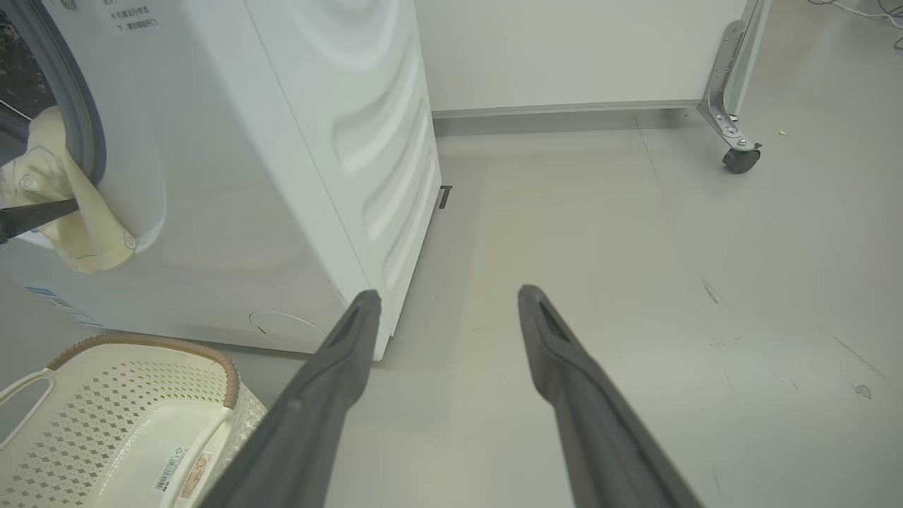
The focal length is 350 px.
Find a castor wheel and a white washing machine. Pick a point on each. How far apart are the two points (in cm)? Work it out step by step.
Castor wheel: at (738, 159), depth ≈ 69.0 cm
White washing machine: at (243, 103), depth ≈ 22.6 cm
Difference in the image plane ≈ 73.0 cm
Depth difference = 69.0 − 22.6 = 46.4 cm
Distance = √(difference in the image plane² + depth difference²) = √(73.0² + 46.4²) = 86.5 cm
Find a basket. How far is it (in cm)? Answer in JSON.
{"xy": [127, 439], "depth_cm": 46.6}
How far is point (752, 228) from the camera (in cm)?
60.1
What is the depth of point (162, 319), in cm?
49.9
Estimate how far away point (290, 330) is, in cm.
45.2
